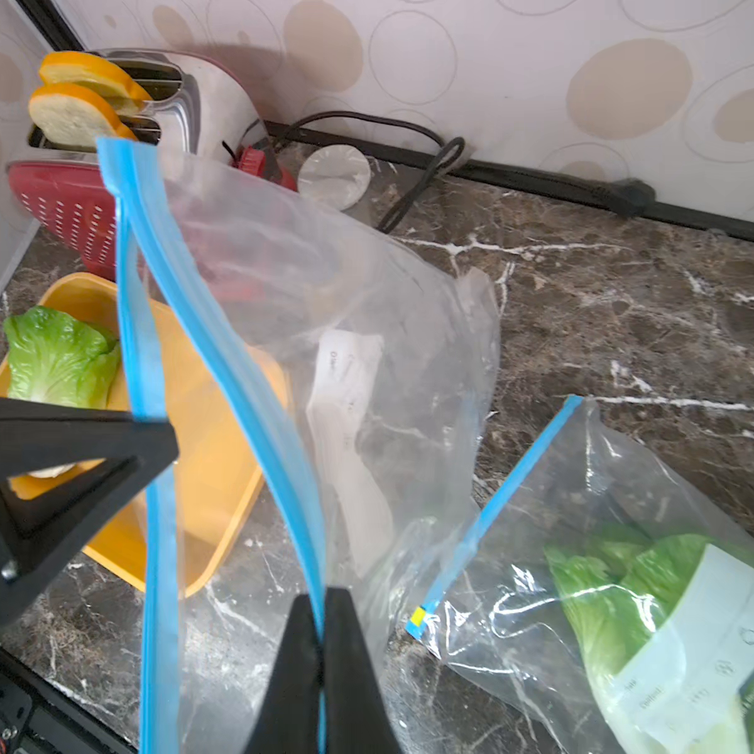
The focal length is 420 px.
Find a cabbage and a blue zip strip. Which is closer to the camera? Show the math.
Cabbage: at (65, 357), depth ≈ 46.7 cm
Blue zip strip: at (467, 548), depth ≈ 38.0 cm
Compare the depths: 38.0 < 46.7
Answer: blue zip strip
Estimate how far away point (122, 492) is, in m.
0.161
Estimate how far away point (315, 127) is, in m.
0.613
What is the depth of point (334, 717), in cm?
6.2
